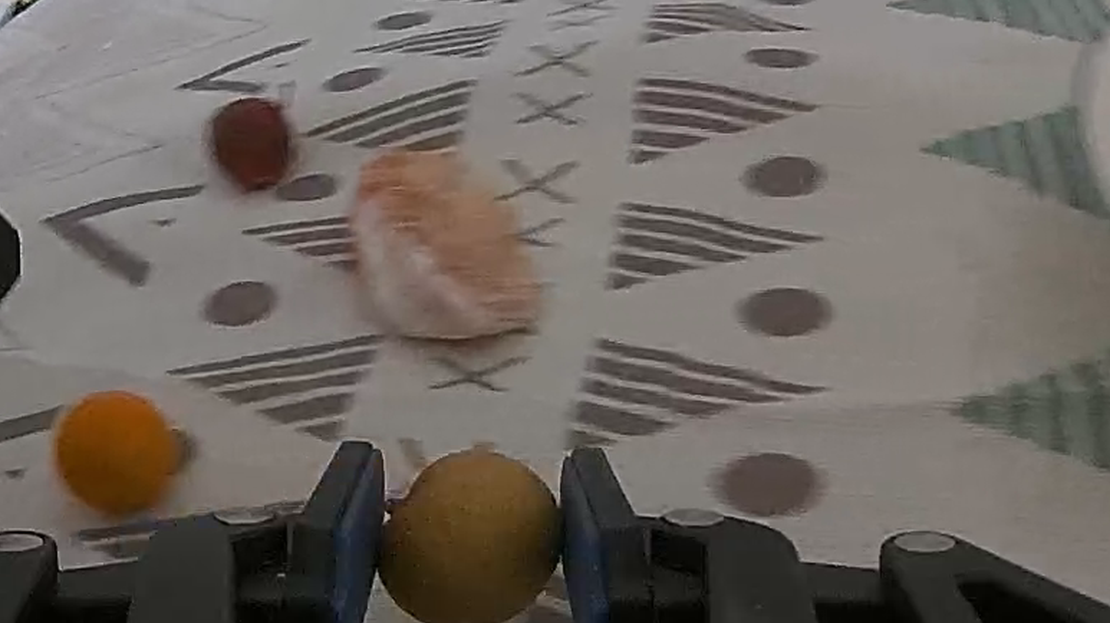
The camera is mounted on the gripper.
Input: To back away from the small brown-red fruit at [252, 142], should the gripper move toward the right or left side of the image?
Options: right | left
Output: right
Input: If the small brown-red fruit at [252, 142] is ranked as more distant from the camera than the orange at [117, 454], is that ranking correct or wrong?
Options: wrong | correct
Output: correct
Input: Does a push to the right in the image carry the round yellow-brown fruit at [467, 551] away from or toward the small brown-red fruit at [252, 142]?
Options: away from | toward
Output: away from
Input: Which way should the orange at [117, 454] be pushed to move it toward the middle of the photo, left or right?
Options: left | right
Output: right
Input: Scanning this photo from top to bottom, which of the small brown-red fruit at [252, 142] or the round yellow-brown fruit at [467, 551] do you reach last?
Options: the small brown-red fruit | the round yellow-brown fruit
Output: the round yellow-brown fruit
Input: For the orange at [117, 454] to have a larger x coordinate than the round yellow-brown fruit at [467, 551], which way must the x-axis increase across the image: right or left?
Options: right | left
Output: left
